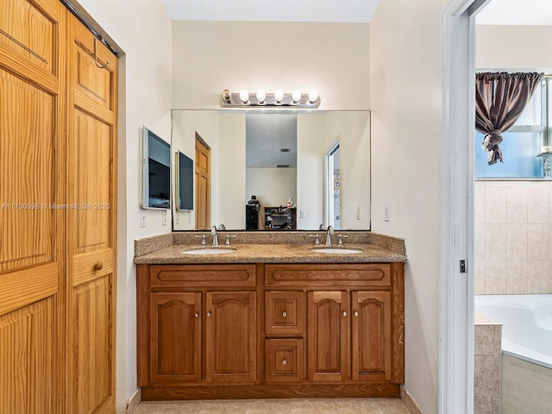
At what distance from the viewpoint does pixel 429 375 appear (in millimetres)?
1671

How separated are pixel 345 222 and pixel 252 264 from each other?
1.00m

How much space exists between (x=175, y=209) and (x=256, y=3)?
1657mm

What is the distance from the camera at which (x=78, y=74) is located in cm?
139

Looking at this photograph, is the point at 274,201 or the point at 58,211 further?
the point at 274,201

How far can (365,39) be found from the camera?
263 cm

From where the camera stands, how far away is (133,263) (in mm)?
1874

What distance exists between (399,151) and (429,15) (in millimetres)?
746

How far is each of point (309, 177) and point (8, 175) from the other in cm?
202

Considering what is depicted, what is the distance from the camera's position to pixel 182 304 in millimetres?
1973

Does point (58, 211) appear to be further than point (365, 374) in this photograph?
No

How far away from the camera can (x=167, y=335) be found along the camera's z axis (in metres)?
1.96

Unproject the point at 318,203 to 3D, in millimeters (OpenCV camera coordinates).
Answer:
(352, -32, 2678)

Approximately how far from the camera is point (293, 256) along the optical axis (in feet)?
6.60

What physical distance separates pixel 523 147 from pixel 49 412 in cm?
347

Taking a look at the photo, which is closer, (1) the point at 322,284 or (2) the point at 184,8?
(1) the point at 322,284

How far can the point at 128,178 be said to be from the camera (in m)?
1.77

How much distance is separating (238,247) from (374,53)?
184 centimetres

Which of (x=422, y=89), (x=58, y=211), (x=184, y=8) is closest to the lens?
(x=58, y=211)

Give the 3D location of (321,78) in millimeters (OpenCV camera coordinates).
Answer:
(368, -1040, 2635)

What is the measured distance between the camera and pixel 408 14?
6.28ft

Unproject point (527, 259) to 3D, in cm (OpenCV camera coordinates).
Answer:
(203, 42, 262)

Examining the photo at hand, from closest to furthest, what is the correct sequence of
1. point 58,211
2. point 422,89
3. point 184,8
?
point 58,211
point 422,89
point 184,8
